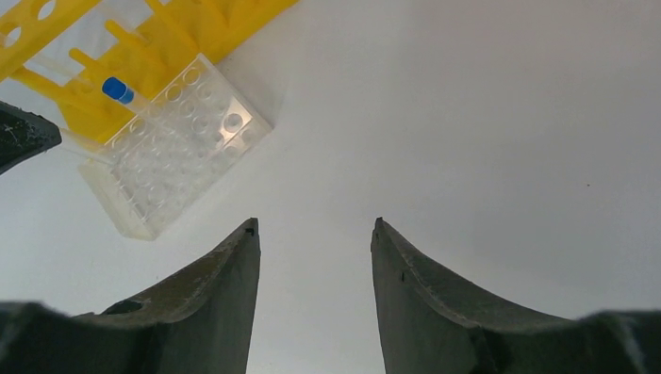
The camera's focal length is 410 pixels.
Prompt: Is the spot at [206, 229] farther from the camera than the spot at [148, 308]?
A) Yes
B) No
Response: A

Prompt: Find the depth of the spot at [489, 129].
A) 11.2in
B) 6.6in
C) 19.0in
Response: A

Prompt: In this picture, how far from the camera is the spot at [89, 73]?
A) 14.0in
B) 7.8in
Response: A

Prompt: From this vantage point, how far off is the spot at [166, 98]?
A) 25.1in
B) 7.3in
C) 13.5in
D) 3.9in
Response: C

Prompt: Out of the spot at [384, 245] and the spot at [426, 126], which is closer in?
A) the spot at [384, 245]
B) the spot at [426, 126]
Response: A

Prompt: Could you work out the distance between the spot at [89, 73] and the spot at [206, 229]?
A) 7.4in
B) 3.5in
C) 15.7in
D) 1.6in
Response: A

